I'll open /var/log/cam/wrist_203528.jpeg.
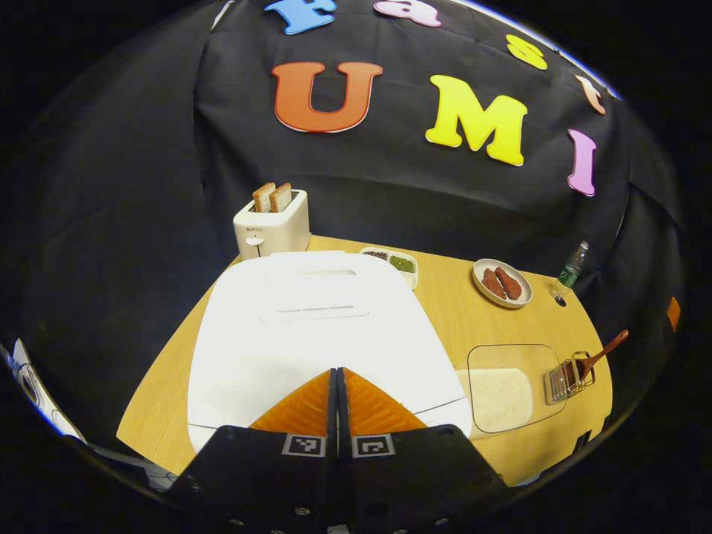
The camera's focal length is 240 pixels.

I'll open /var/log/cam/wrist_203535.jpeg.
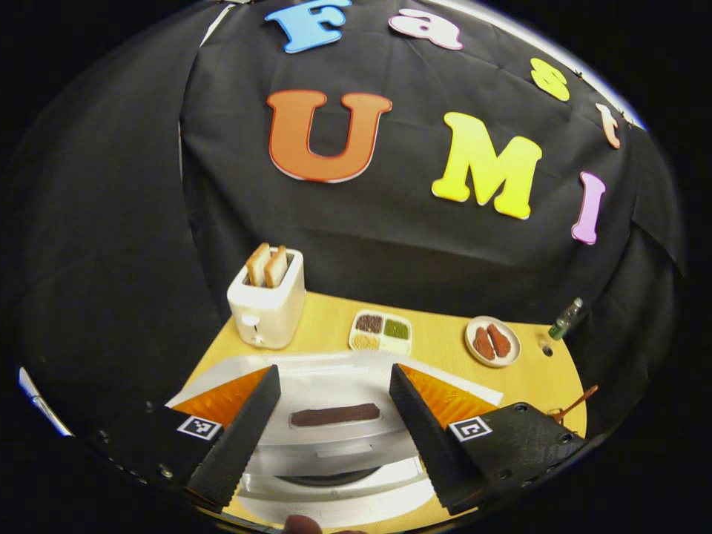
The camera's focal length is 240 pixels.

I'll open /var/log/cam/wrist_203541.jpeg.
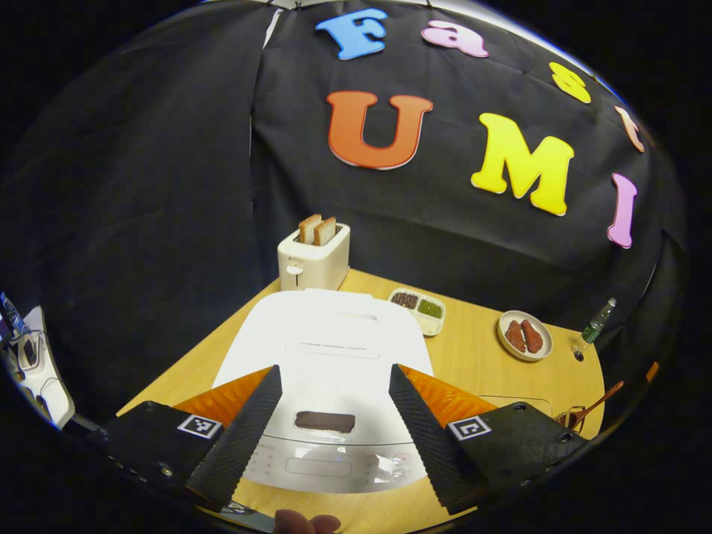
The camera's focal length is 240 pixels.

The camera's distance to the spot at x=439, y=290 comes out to 28.6in.
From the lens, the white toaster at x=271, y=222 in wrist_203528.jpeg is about 15.8in away.
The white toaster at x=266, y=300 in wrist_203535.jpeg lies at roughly 15.2in from the camera.
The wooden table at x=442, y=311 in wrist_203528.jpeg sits 17.9in from the camera.
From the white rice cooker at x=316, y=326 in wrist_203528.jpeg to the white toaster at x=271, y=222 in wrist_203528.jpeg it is 10.7in.
